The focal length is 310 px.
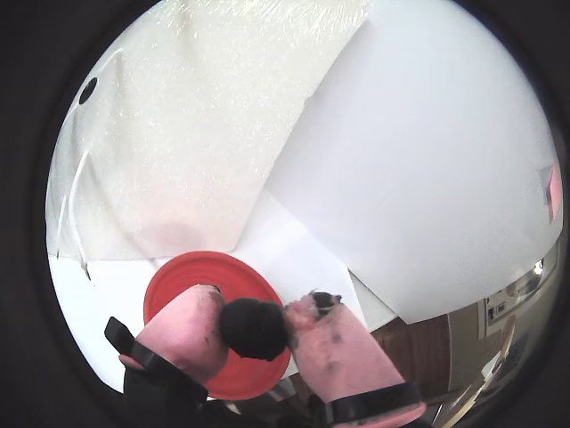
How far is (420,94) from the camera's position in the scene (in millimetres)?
140

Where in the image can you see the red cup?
(191, 277)

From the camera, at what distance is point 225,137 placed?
15.0 centimetres

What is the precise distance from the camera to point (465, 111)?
0.139m

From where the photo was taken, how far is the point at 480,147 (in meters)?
0.138

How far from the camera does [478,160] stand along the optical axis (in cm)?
13.8

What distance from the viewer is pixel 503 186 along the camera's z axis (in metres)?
0.138

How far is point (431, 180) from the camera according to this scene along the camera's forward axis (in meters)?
0.140
